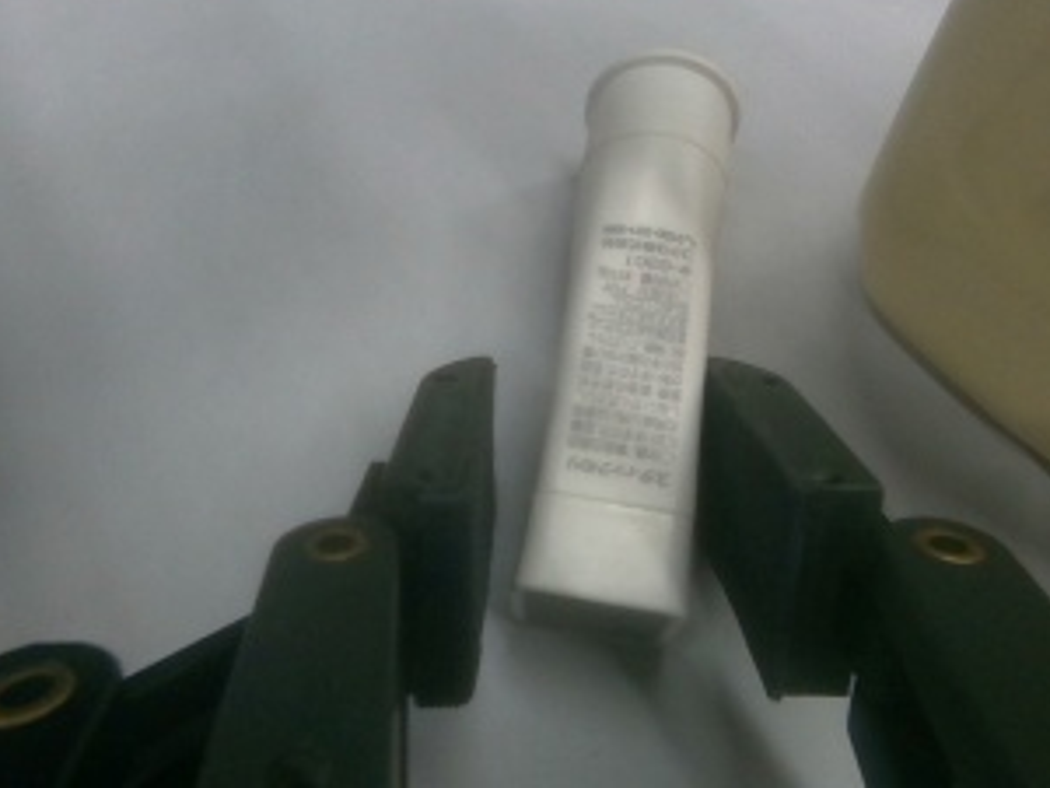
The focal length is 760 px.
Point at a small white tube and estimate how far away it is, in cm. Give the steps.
Location: (635, 337)
Opposite edges: (563, 333), (705, 354)
Apparent size = sqrt((705 - 563)^2 + (354 - 333)^2) = 144 px
Actual size: about 1.9 cm
Distance from the camera = focal length * actual size / apparent size = 760 * 1.9 / 144 = 10.0 cm
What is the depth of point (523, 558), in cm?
8.9
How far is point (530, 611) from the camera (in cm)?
9.5
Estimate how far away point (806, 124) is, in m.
0.15
